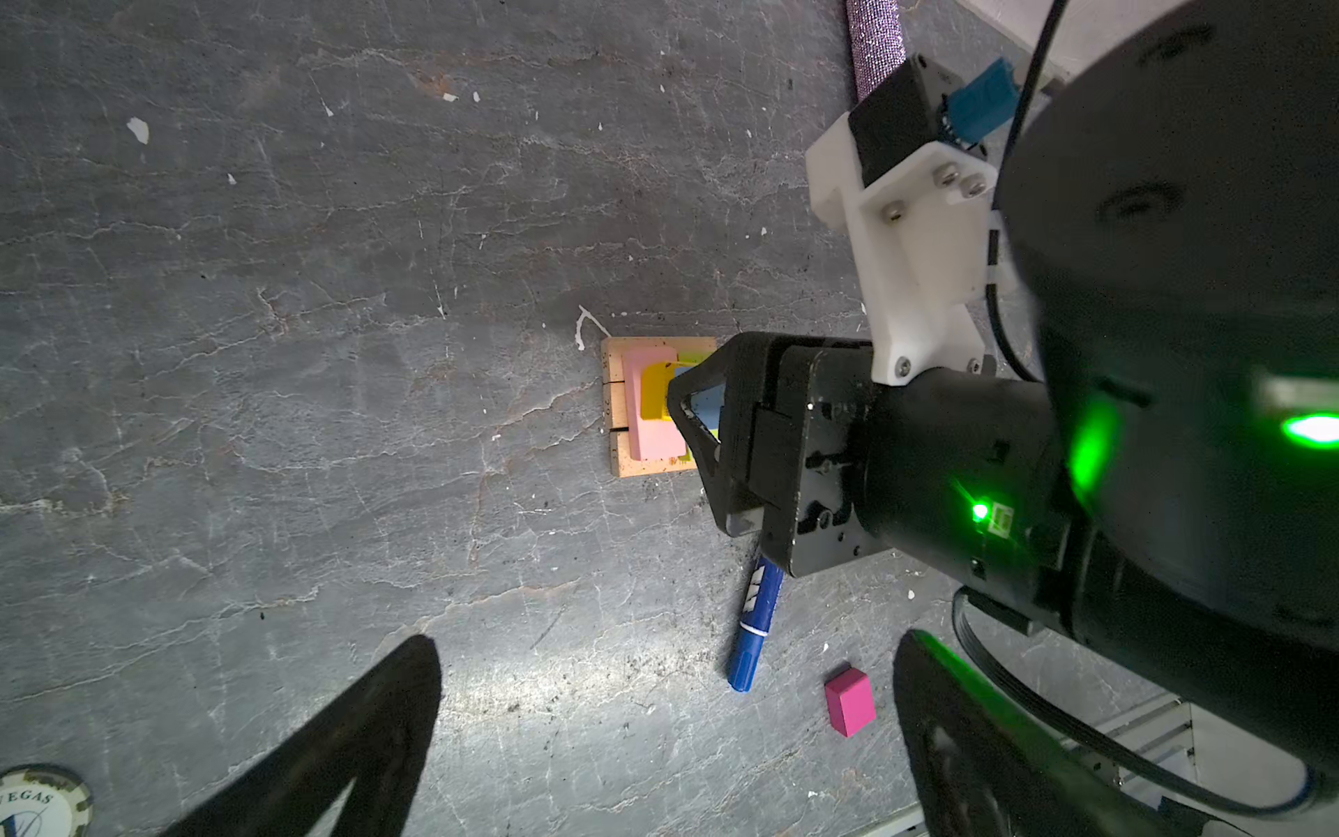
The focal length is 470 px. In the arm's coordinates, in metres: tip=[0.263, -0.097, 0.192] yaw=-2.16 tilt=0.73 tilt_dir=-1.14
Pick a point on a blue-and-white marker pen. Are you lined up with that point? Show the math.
Blue-and-white marker pen: pixel (764, 582)
Where the gripper would land, going straight down: (519, 541)
Gap right in the picture ~ 0.154 m
Gap up in the picture ~ -0.033 m
Picture right, in the arm's axes = (cos(yaw), sin(yaw)) = (cos(-2.16), sin(-2.16)) = (-0.556, -0.831)
Picture up, in the arm's axes = (-sin(yaw), cos(yaw)) = (0.831, -0.556)
Move = gap right * picture right + gap up * picture up = 0.154 * (-0.556, -0.831) + (-0.033) * (0.831, -0.556) = (-0.113, -0.110) m
Target = tip + move = (0.263, -0.097) + (-0.113, -0.110) = (0.150, -0.207) m
Distance to move = sqrt((-0.113)**2 + (-0.110)**2) = 0.158 m
Lined up (within 0.02 m)? 0.158 >= 0.02, so no
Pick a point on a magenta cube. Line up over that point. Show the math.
Magenta cube: pixel (848, 690)
Where the gripper would land, going straight down: (519, 541)
Gap right in the picture ~ 0.229 m
Gap up in the picture ~ -0.110 m
Picture right, in the arm's axes = (cos(yaw), sin(yaw)) = (cos(-2.16), sin(-2.16)) = (-0.556, -0.831)
Picture up, in the arm's axes = (-sin(yaw), cos(yaw)) = (0.831, -0.556)
Move = gap right * picture right + gap up * picture up = 0.229 * (-0.556, -0.831) + (-0.110) * (0.831, -0.556) = (-0.219, -0.129) m
Target = tip + move = (0.263, -0.097) + (-0.219, -0.129) = (0.044, -0.226) m
Distance to move = sqrt((-0.219)**2 + (-0.129)**2) = 0.254 m
Already lined up (within 0.02 m)? 0.254 >= 0.02, so no
